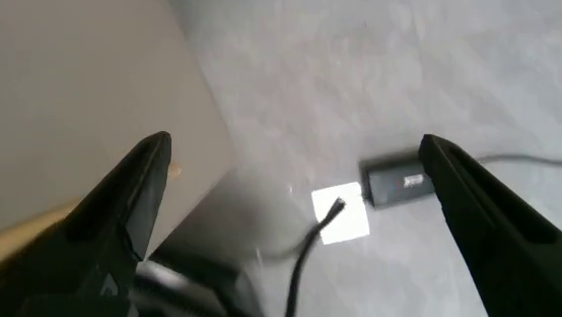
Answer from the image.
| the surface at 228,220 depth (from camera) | 822 mm. |
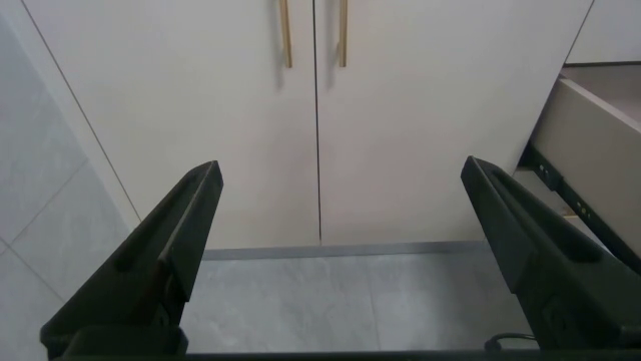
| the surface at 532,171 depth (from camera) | 657 mm. |
